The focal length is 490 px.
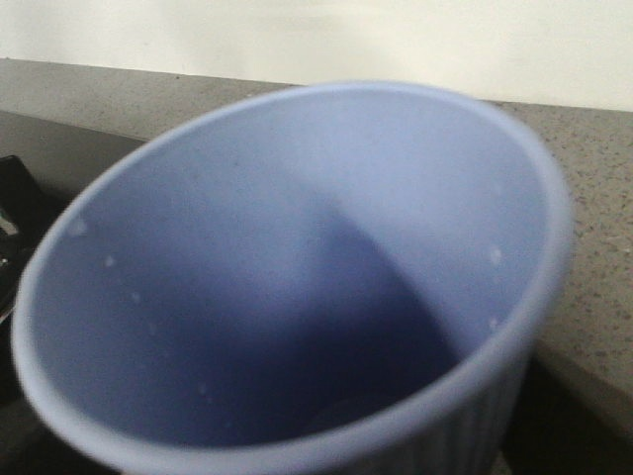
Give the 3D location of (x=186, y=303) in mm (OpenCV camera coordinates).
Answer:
(-27, 16, 104)

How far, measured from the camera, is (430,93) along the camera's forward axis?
8.9 cm

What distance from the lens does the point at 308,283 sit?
123 mm

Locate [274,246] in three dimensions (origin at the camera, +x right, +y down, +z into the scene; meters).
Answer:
(-0.009, 0.005, 0.117)

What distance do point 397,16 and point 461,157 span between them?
0.229 m

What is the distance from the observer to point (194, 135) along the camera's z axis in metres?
0.101

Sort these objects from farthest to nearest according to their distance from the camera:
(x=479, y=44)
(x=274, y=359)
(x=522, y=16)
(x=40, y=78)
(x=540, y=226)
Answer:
(x=40, y=78)
(x=479, y=44)
(x=522, y=16)
(x=274, y=359)
(x=540, y=226)

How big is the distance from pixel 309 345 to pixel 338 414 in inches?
1.06

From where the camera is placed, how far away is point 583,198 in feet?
0.758

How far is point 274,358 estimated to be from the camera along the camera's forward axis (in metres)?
0.126

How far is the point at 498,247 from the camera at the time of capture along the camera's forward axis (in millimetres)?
82

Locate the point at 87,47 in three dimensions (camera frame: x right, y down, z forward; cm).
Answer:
(-21.0, -16.6, 45.6)

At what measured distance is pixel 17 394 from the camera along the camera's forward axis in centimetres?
19.3

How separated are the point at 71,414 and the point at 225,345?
0.173 feet

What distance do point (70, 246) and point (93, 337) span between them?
0.052ft

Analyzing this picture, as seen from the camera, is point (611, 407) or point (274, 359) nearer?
point (611, 407)

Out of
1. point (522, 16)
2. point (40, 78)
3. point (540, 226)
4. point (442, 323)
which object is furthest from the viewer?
point (40, 78)

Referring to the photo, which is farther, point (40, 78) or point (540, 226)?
point (40, 78)

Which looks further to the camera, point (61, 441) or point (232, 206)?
point (232, 206)

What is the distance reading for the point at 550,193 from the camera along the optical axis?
6.4 centimetres

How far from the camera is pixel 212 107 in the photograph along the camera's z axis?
0.387m

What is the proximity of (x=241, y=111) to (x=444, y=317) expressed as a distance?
62 millimetres
